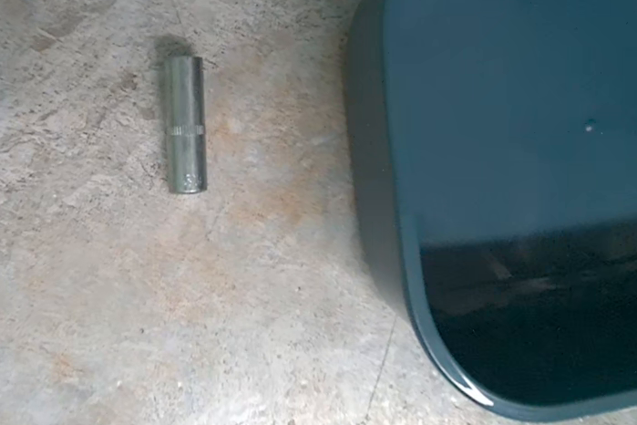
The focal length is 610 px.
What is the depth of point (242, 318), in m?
0.24
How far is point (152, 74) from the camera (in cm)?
23.6
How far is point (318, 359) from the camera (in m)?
0.25
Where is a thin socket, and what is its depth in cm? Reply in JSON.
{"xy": [182, 71], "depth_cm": 22.5}
